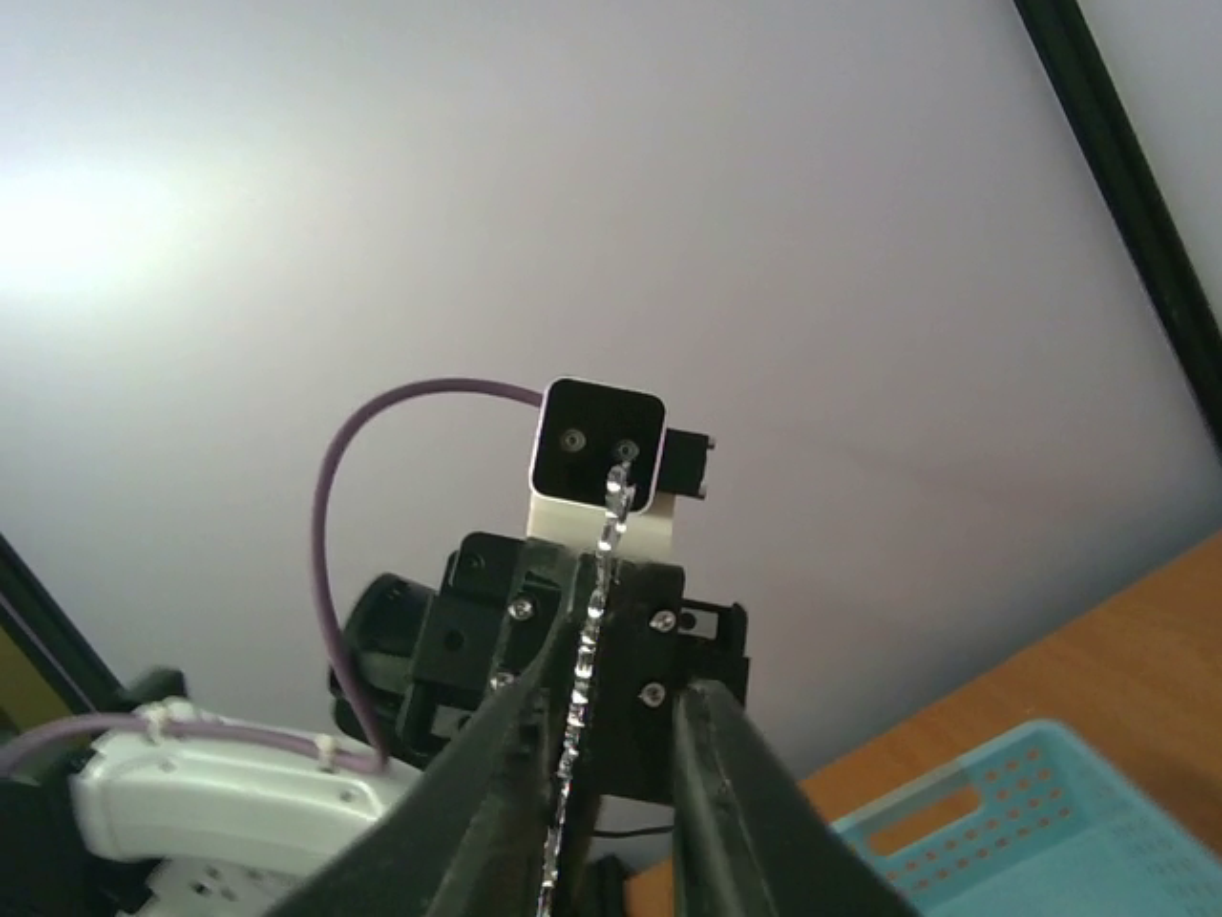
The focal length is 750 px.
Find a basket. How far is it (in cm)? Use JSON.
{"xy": [1058, 839], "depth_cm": 48.0}
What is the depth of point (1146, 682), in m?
0.563
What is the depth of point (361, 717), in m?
0.297
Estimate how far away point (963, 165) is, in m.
0.666
